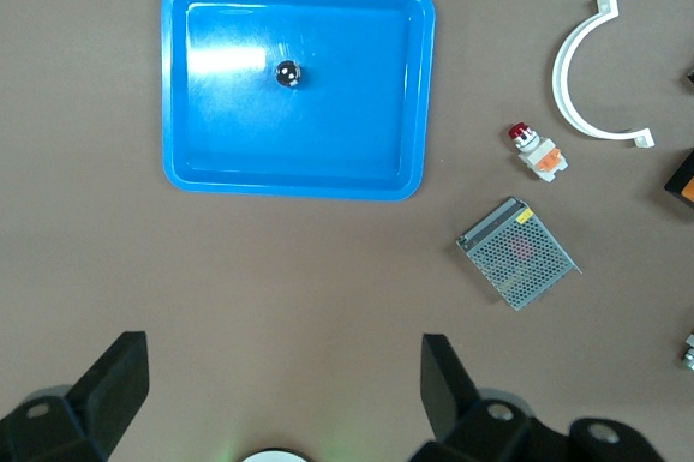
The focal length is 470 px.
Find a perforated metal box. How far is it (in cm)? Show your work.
Location: (514, 250)
Endpoints: (486, 217), (545, 289)
Apparent size = sqrt((545 - 486)^2 + (289 - 217)^2) = 93 px
True size ≈ 12.2 cm
Distance = focal length * true size / apparent size = 470 * 12.2 / 93 = 61.7 cm
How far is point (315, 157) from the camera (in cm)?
62.0
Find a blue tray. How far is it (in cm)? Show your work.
Location: (340, 136)
Endpoints: (163, 82), (428, 94)
Apparent size = sqrt((428 - 163)^2 + (94 - 82)^2) = 265 px
True size ≈ 33.2 cm
Distance = focal length * true size / apparent size = 470 * 33.2 / 265 = 58.9 cm
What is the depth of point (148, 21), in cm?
59.2
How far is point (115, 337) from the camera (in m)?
0.672
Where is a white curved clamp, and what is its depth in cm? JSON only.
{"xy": [606, 4], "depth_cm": 56.2}
